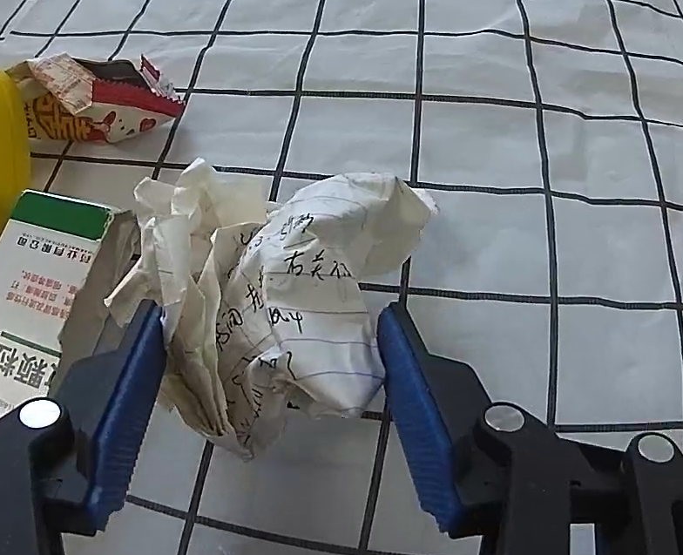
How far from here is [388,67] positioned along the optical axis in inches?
7.94

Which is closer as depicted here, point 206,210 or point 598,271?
point 206,210

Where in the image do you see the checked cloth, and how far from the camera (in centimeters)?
(576, 30), 20.5 centimeters

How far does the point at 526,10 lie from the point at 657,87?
0.070 m

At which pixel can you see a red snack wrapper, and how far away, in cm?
[97, 111], 16.1 cm

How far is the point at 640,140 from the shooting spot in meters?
0.180

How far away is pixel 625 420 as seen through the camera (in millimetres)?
139

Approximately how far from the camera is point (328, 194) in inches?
5.27

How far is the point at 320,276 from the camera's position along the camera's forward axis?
11.9cm

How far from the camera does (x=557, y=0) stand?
0.215 metres

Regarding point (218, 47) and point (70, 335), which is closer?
point (70, 335)

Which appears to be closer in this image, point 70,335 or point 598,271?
point 70,335

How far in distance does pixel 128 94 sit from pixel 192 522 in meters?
0.142

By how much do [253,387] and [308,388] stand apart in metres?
0.012

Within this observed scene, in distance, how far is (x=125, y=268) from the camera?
0.162 meters

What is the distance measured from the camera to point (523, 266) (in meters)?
0.163

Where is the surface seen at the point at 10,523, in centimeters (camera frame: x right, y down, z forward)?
(-3.9, 3.3, 5.3)

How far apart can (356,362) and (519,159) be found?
0.108 metres

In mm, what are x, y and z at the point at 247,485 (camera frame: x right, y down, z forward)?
(-24, 59, 140)
